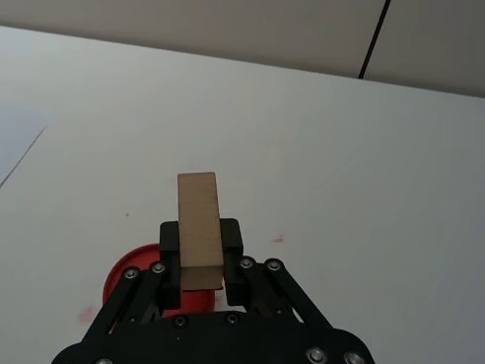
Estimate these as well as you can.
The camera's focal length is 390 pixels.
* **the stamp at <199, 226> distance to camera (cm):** 16.3
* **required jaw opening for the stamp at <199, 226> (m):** 0.017
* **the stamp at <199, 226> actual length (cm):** 5.0
